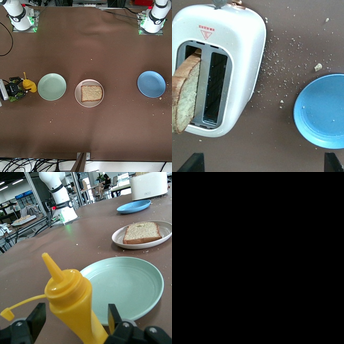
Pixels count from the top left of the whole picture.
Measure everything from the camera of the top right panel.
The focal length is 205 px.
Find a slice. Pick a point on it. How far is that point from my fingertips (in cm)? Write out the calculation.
Where the fingertips would meet: pixel (265, 157), depth ≈ 16.4 cm
Slice: pixel (181, 94), depth ≈ 27.4 cm
Ahead = object depth − fingertip depth = 27.4 − 16.4 = 11.0 cm
Right of the fingertips ≈ -12.0 cm
Down from the fingertips ≈ -4.3 cm
Distance = √(ahead² + right² + down²) = √(11.0² + (-12.0)² + (-4.3)²) = 16.8 cm
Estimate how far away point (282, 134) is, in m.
0.533
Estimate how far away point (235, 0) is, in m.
0.388
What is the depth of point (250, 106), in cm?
51.3
